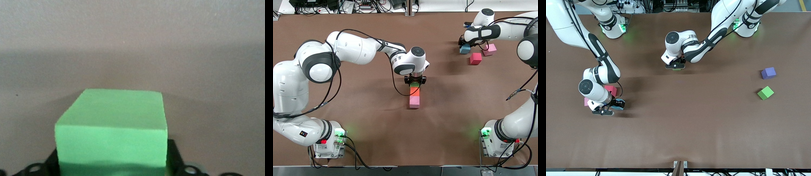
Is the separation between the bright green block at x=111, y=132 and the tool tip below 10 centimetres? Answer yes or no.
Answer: Yes
